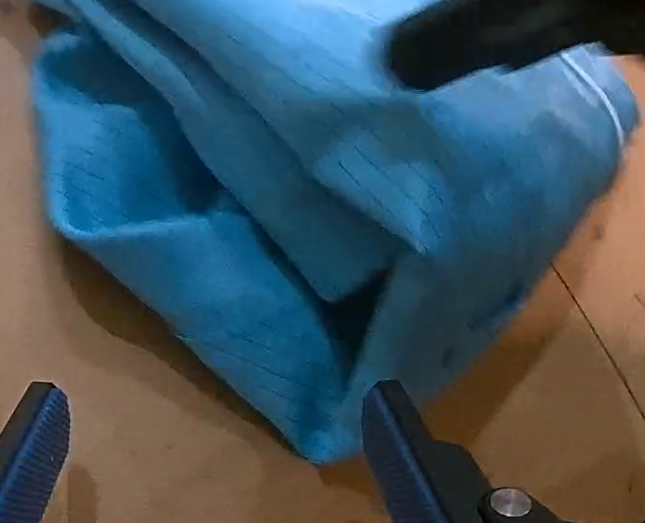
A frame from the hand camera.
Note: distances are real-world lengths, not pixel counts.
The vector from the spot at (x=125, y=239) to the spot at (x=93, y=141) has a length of 44mm.
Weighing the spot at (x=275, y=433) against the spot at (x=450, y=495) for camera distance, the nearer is the spot at (x=450, y=495).
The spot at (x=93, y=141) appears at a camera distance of 169mm.
